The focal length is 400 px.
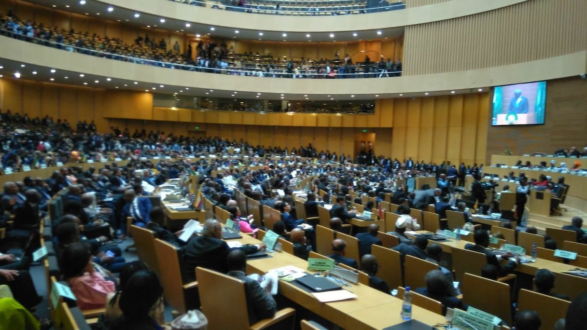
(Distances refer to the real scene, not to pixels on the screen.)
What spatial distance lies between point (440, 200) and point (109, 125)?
2452 cm

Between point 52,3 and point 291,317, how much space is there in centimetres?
2604

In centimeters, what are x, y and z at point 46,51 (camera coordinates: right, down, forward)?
(-1165, -536, 1886)

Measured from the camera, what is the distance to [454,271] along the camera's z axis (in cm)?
579

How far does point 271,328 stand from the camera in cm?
332

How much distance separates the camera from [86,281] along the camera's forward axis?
132 inches

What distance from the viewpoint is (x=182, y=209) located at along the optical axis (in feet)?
24.1

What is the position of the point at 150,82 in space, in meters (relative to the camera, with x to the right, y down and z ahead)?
(-8.61, -4.98, 24.05)

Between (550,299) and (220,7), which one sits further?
(220,7)

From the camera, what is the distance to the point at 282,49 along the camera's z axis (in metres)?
32.7

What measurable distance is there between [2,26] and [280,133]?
2066 cm

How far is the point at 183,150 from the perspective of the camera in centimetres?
2248

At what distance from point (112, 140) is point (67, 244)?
62.0 ft

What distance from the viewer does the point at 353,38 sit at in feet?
97.1

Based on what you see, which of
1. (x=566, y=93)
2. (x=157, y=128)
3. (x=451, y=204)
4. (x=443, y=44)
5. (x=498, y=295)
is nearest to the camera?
(x=498, y=295)

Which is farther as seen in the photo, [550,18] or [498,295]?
[550,18]

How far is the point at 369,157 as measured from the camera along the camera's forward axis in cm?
3066

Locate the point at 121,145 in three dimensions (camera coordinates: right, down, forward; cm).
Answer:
(-876, -97, 2034)

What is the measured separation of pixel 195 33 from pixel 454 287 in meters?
28.9

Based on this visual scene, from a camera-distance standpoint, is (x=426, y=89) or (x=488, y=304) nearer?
(x=488, y=304)

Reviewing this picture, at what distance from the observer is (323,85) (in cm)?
2714

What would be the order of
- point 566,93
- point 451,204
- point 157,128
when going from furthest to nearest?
point 157,128, point 566,93, point 451,204

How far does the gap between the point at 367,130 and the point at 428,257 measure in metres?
27.5
